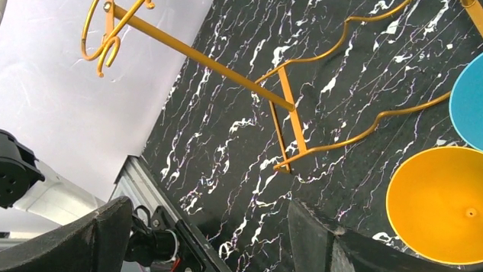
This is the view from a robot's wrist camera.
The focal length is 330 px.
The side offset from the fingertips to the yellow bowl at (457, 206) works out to 9 in to the right.
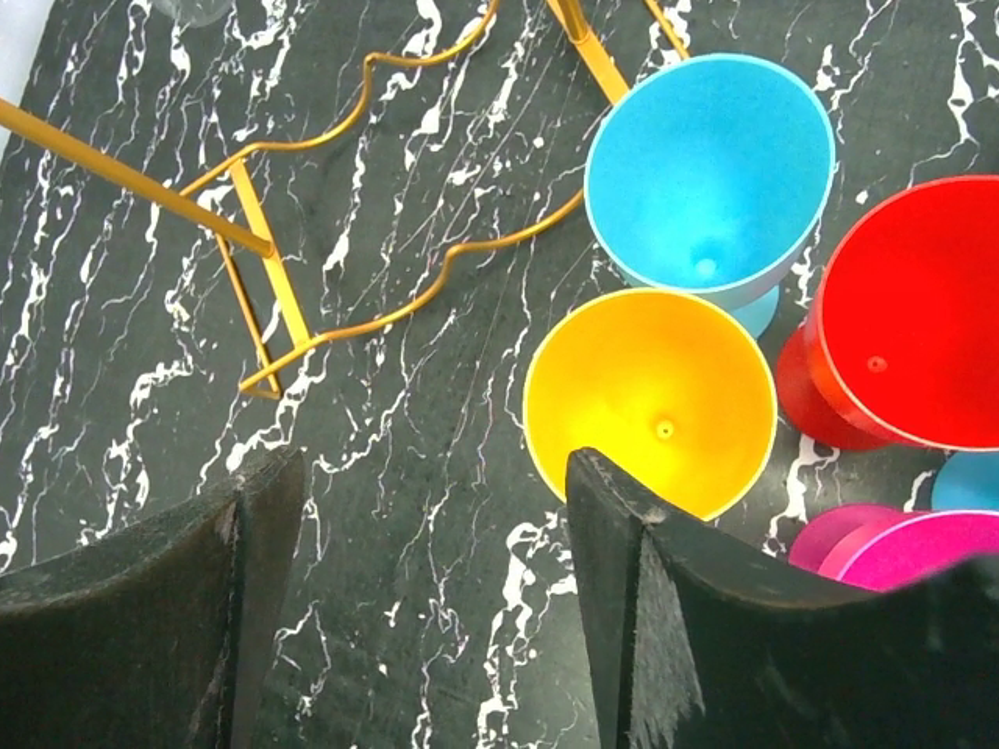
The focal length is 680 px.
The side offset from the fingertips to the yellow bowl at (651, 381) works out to 4 in to the right.
